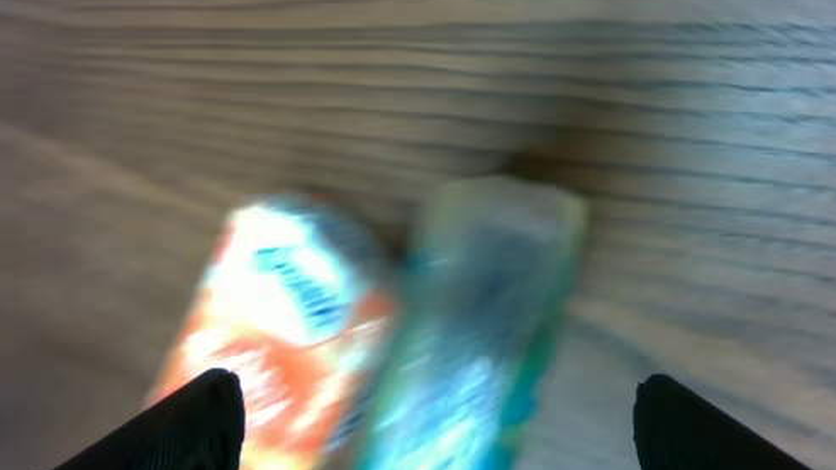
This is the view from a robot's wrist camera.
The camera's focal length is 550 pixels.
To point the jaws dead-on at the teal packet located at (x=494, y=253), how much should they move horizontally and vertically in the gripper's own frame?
It's 9 millimetres to the right and 20 millimetres up in the gripper's frame.
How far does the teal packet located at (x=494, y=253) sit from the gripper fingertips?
27 millimetres away.
